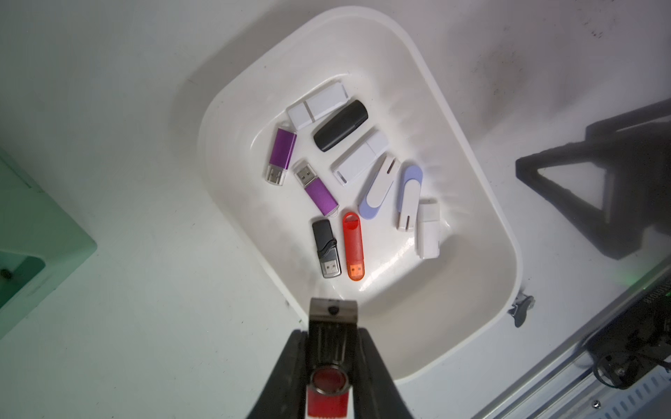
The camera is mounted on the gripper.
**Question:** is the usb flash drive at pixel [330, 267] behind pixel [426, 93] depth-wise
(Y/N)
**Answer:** Y

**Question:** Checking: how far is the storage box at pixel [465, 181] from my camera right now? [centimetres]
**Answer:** Looks like 19.4 centimetres.

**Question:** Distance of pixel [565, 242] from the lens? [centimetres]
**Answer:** Pixel [565, 242] sits about 24.9 centimetres away.

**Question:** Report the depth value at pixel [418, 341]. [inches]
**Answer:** Looks like 8.1 inches.

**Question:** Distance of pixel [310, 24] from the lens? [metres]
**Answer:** It's roughly 0.143 metres from the lens.

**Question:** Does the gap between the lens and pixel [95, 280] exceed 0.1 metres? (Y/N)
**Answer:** Y

